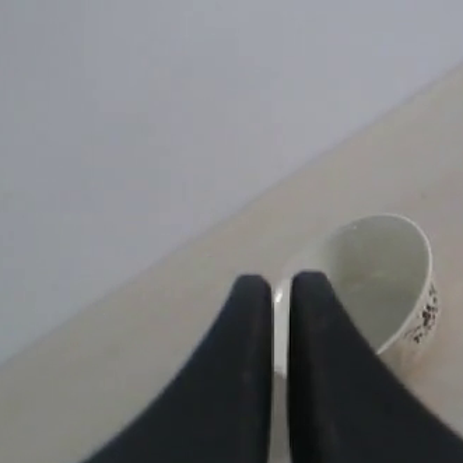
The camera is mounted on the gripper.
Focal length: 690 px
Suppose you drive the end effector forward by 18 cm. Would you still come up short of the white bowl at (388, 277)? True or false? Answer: True
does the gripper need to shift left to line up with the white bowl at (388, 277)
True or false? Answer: False
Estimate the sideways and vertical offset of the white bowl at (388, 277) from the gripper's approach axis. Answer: 7.9 cm to the right, 18.5 cm down
